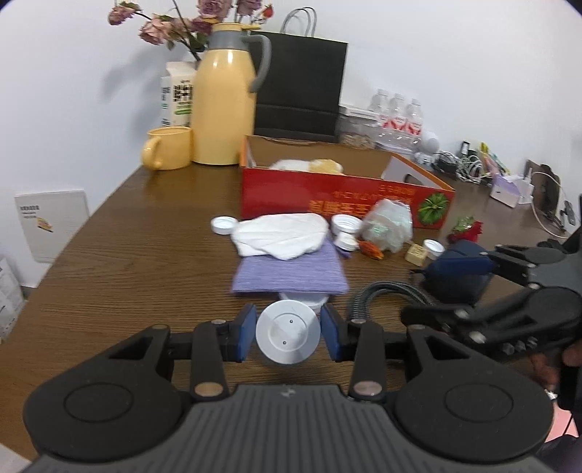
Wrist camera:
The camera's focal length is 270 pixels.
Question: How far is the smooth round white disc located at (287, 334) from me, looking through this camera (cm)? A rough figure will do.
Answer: Approx. 14 centimetres.

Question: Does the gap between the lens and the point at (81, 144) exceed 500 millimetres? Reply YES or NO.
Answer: YES.

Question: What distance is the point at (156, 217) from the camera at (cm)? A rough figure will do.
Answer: Approx. 33 centimetres.

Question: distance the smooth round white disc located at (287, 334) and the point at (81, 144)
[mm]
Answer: Approx. 937 millimetres.

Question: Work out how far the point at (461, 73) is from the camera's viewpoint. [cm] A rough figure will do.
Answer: Approx. 69 centimetres.

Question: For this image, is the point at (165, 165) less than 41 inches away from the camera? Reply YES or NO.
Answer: YES.

